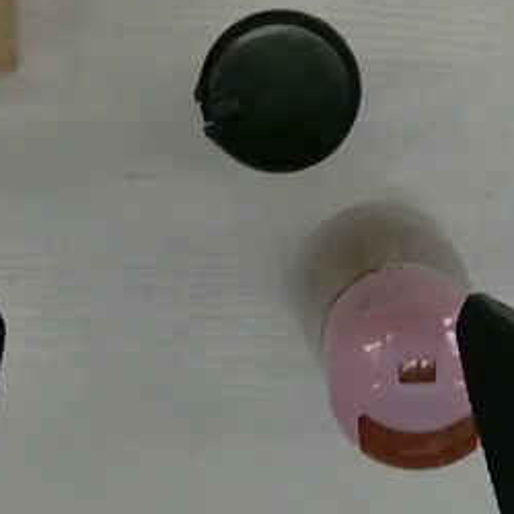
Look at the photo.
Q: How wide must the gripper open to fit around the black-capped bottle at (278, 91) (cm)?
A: It's about 4.1 centimetres across.
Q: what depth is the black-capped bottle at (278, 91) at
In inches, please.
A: Looks like 8.0 inches.
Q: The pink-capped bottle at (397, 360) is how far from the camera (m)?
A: Somewhere near 0.207 metres.
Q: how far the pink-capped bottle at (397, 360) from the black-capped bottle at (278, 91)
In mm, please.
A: I'd say 75 millimetres.
